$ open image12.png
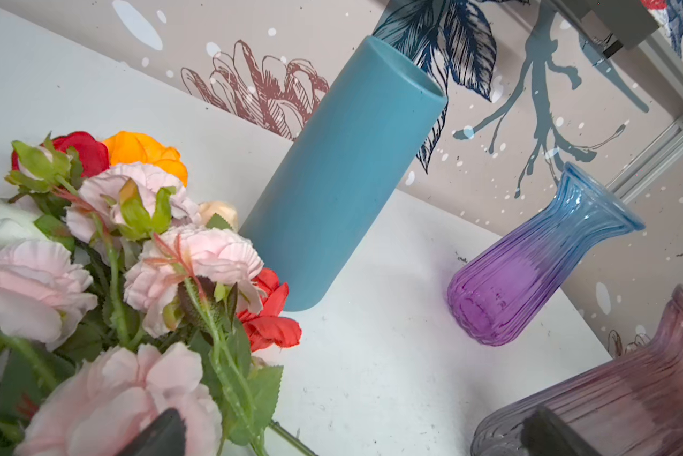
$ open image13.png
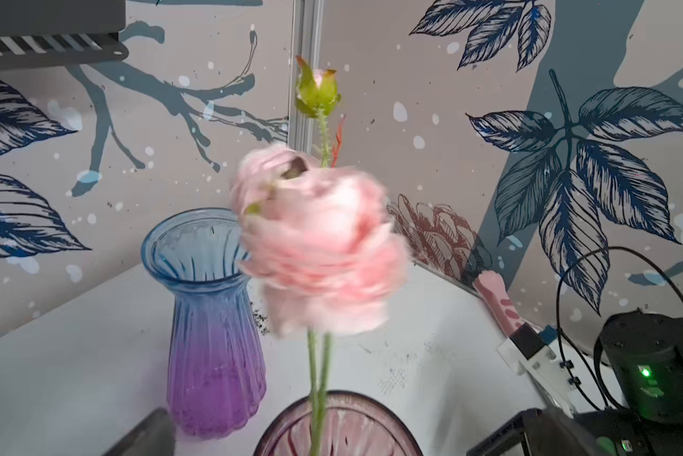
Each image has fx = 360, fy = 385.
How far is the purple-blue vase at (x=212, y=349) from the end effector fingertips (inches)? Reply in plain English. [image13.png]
Estimated at 11.4 inches.
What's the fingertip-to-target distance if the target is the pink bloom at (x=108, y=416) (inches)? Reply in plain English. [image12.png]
Close to 3.9 inches.
